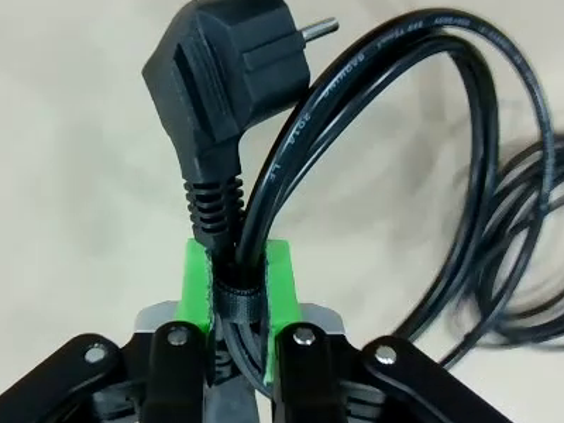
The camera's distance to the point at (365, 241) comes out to 0.265 metres.
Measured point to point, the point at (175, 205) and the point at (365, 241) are 0.100 metres apart.
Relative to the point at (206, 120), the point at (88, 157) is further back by 0.106 metres.
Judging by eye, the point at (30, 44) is 0.199 metres from the camera.
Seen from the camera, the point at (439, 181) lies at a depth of 0.254 metres.
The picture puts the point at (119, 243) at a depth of 0.249 metres.
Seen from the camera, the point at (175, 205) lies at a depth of 0.243 metres.
